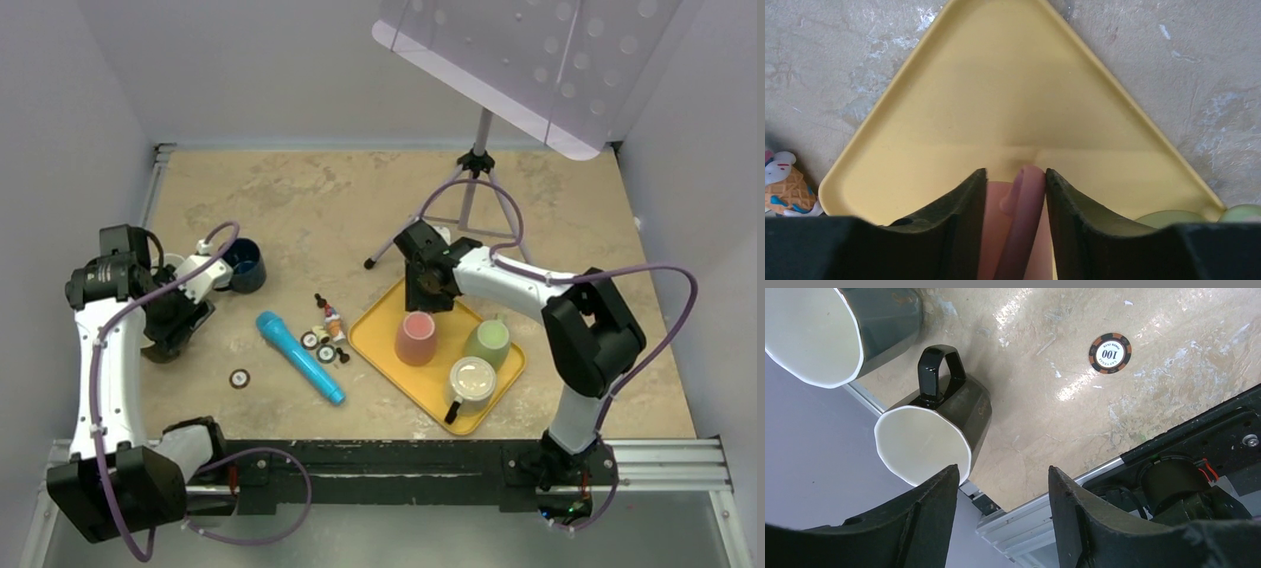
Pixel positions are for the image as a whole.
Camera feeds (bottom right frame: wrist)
right of the claw: the dark mug @ column 934, row 434? Reply YES or NO. Answer: NO
The dark mug @ column 934, row 434: how far in front of the fingers, along the direction the hand points (inches)? A rough figure will do. Spell it out. Answer: two inches
